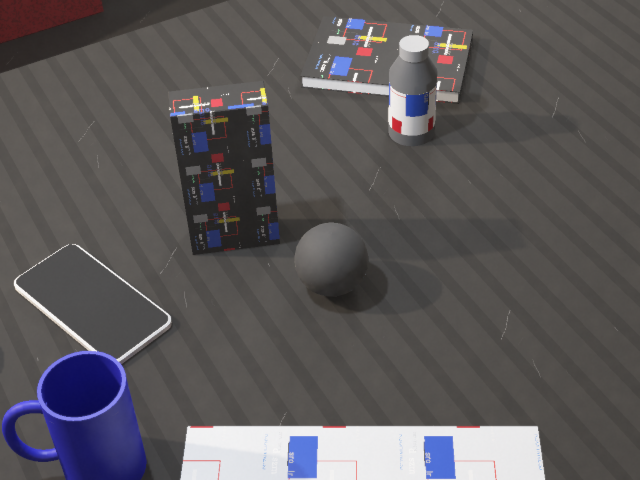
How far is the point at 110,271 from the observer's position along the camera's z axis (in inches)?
42.42

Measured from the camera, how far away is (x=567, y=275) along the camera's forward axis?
41.88 inches

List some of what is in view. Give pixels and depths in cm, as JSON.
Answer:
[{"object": "bottle", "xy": [412, 93], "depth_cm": 116.0}, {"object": "phone", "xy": [93, 303], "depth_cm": 104.8}]

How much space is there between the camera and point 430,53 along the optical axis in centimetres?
130.3

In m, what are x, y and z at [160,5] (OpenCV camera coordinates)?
(-0.385, -0.566, 2.689)

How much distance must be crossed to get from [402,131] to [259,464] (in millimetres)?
433

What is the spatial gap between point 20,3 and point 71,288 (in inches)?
65.53

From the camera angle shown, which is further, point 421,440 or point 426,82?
point 426,82

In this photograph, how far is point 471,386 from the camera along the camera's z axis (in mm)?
973

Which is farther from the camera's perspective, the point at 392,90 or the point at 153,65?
the point at 153,65

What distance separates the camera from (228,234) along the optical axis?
1088 mm

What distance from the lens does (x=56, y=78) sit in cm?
132.2

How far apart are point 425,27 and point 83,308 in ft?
1.836

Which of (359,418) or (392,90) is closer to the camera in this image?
(359,418)

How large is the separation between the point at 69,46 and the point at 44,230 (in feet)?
5.046

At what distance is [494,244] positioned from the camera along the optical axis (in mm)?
1097

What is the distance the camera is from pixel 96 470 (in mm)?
872

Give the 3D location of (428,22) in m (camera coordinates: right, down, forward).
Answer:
(0.134, -0.269, 1.379)
